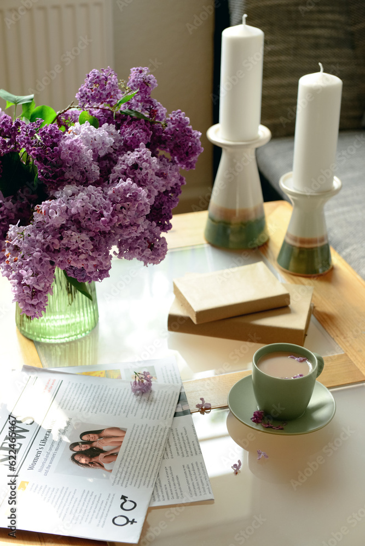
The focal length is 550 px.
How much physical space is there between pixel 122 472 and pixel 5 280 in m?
0.56

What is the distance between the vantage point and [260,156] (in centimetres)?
198

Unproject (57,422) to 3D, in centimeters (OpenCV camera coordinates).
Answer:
(-18, 21, 79)

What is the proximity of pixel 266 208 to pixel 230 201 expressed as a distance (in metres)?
0.24

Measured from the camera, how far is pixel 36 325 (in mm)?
941

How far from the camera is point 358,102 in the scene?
6.64 ft

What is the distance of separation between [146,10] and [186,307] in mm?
1534

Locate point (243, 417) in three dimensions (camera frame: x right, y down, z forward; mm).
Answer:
(86, 205, 784)

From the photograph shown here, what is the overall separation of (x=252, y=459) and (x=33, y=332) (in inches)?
17.1

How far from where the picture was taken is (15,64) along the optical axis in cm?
200

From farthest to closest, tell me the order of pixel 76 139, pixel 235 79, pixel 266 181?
pixel 266 181
pixel 235 79
pixel 76 139

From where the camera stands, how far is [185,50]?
2207 millimetres

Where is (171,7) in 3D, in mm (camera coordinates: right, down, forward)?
(-44, -1016, 2119)

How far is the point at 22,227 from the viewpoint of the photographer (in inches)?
28.5

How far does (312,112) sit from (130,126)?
0.41 m

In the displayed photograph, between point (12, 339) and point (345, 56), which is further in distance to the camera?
point (345, 56)

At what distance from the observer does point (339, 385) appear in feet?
2.87

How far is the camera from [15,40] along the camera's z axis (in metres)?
1.96

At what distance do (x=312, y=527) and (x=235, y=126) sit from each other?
821 mm

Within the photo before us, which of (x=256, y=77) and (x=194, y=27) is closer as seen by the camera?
(x=256, y=77)

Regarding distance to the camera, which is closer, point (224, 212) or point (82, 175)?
point (82, 175)

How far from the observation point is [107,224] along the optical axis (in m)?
0.72

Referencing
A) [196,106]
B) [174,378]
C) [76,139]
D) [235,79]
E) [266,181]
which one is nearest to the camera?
[76,139]
